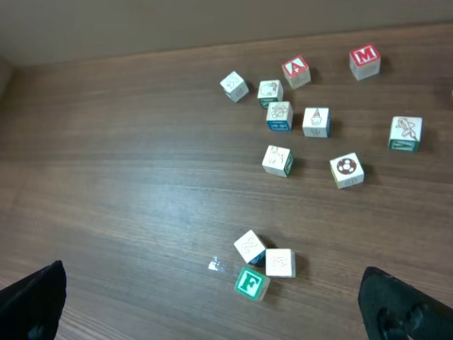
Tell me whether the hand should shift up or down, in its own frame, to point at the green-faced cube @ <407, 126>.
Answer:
Down
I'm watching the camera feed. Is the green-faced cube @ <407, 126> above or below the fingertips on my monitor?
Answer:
Above
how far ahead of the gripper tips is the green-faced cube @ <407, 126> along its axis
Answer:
27.3 cm
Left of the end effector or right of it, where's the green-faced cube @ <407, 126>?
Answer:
Right
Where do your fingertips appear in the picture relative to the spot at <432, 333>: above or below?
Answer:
Above
